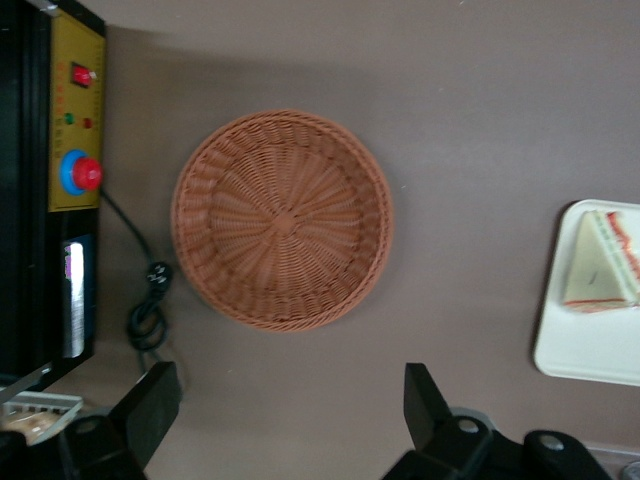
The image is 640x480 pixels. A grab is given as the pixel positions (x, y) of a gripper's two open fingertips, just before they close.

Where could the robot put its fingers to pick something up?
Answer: [[136, 291], [176, 298]]

